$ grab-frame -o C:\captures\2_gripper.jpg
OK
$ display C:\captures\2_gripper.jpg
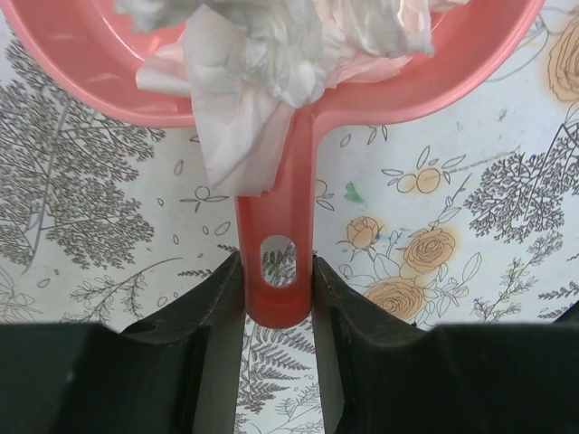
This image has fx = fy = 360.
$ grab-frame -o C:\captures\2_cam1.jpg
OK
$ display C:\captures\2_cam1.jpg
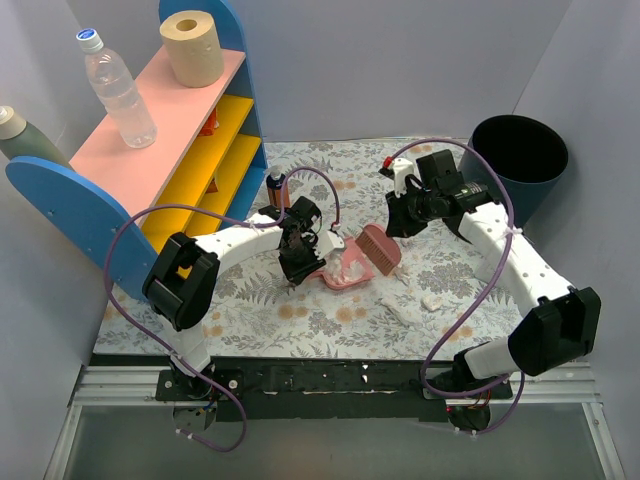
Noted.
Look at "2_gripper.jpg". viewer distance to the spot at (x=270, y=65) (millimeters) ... 87
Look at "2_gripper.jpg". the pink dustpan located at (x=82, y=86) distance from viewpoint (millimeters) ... 98
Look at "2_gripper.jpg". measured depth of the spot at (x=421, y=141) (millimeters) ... 151
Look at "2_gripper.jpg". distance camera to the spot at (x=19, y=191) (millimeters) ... 151
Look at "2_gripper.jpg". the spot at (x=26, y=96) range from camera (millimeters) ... 130
